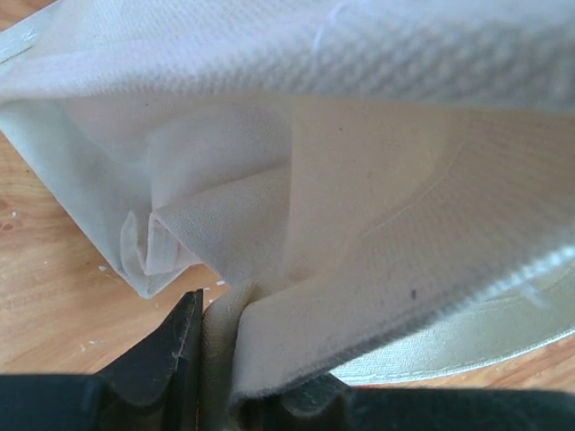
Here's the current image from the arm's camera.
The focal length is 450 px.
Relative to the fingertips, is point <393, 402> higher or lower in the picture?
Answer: lower
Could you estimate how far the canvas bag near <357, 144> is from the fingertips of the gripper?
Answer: 82 mm
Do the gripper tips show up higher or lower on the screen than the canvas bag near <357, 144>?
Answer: lower
